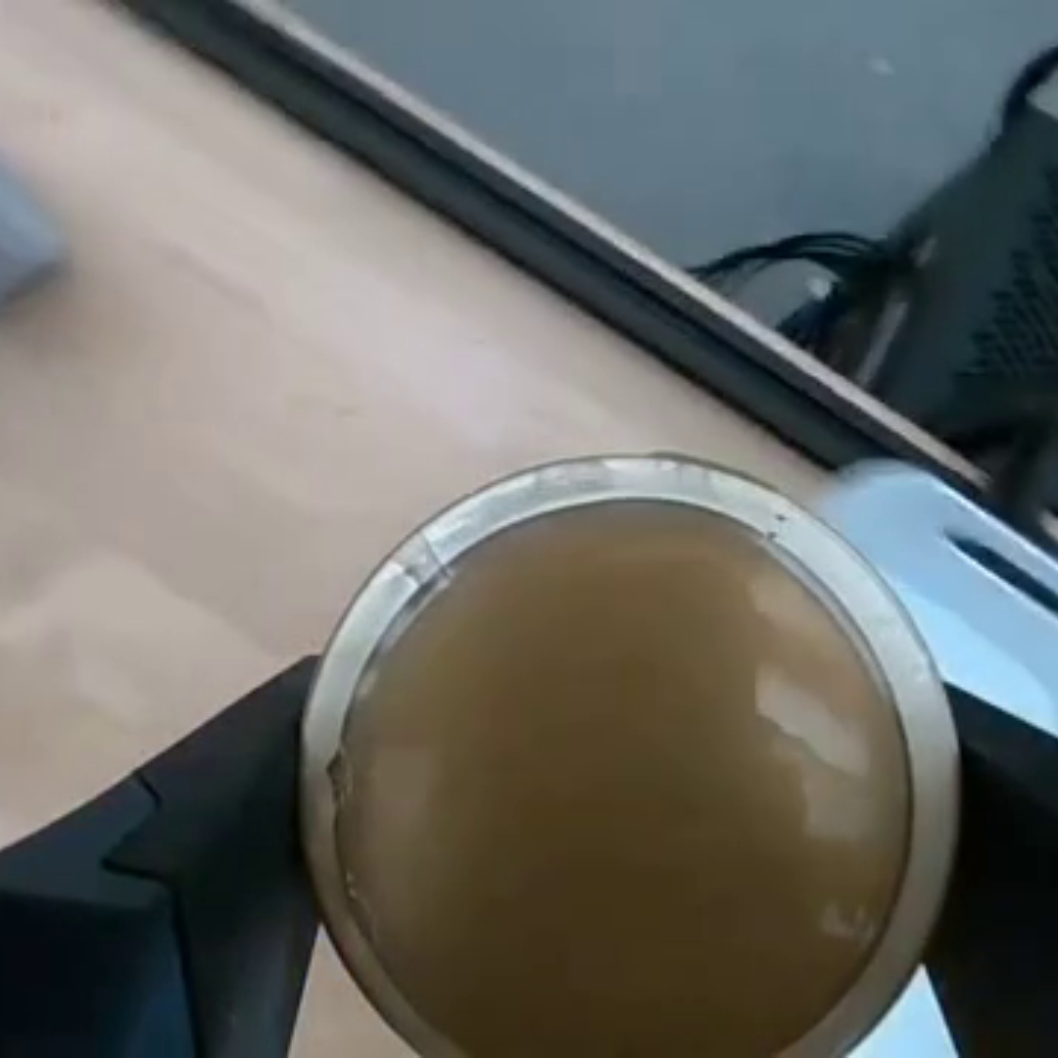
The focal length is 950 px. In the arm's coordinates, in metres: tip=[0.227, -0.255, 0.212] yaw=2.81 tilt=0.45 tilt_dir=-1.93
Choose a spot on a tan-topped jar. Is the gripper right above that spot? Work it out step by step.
Tan-topped jar: pixel (624, 771)
Where the gripper would land: (617, 696)
Error right in the image ≈ -0.003 m
Error up in the image ≈ -0.004 m
Image right, in the arm's axes = (cos(yaw), sin(yaw)) = (cos(2.81), sin(2.81)) = (-0.946, 0.326)
Image up, in the arm's axes = (-sin(yaw), cos(yaw)) = (-0.326, -0.946)
Move = error right · image right + error up · image up = -0.003 · (-0.946, 0.326) + (-0.004) · (-0.326, -0.946) = (0.004, 0.003) m
Target = tip + move = (0.227, -0.255) + (0.004, 0.003) = (0.231, -0.252) m
Length of the move = √(0.004² + 0.003²) = 0.005 m
Lined up (within 0.02 m)? 0.005 < 0.02, so yes
